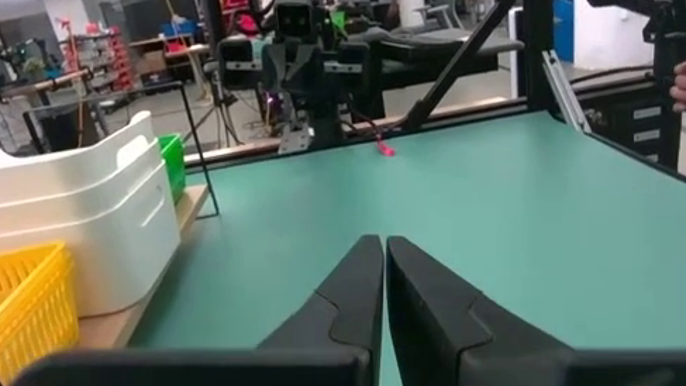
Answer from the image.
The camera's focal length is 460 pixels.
The point at column 150, row 14 sits deeper in the scene than the point at column 40, row 233, by 3579mm.
The vector from the point at column 110, row 357 to the point at column 40, row 233 has a length of 357mm.
In the real scene, the point at column 162, row 248 and the point at column 48, row 166 are separated by 145mm, point to point.
In this image, the depth of the point at column 110, row 357 is roughly 36mm.
From the lens, the point at column 48, row 166 is about 319mm away.
The segment joining the point at column 150, row 14 and the point at column 376, row 297 has a length of 4480mm.
